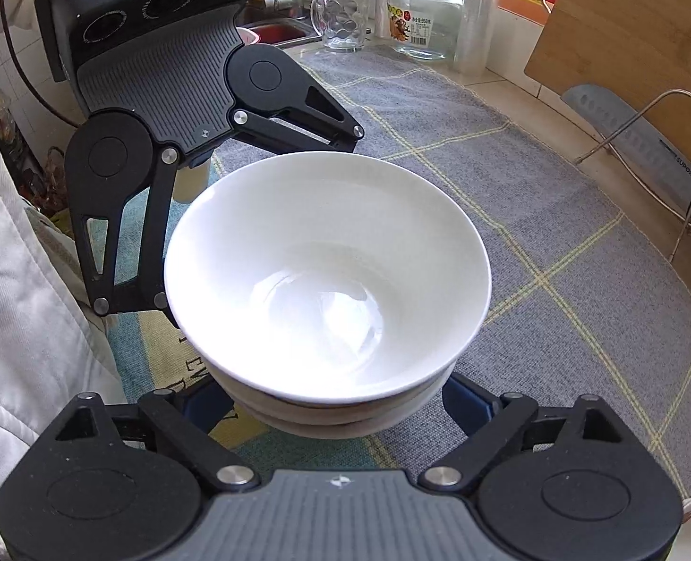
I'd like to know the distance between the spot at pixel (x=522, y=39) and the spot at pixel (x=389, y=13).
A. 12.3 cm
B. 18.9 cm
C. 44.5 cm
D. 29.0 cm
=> B.
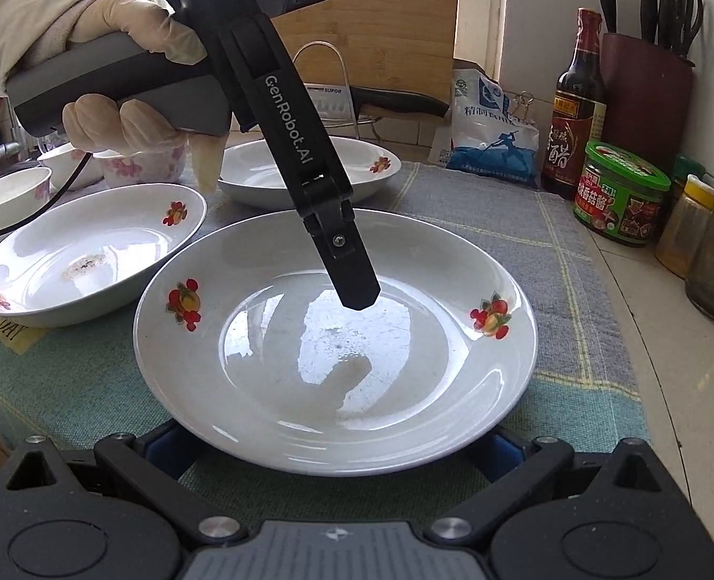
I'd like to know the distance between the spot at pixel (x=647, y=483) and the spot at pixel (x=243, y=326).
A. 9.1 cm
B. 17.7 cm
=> B.
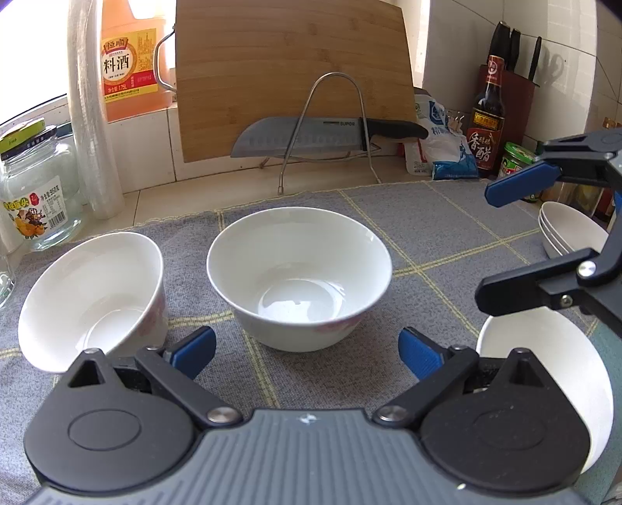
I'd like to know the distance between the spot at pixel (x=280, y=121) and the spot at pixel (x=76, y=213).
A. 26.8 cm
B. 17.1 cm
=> A.
